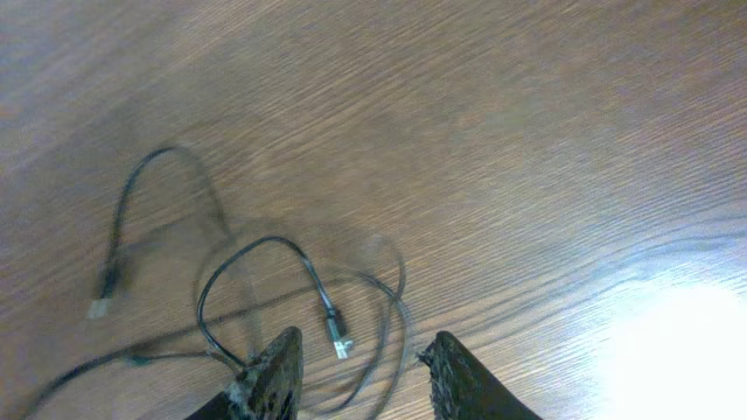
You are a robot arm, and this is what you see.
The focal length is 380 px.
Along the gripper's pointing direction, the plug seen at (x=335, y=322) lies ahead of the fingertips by 13 centimetres.
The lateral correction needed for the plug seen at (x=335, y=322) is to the left.
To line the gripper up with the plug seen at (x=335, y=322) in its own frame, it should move 2 centimetres left and 11 centimetres down.
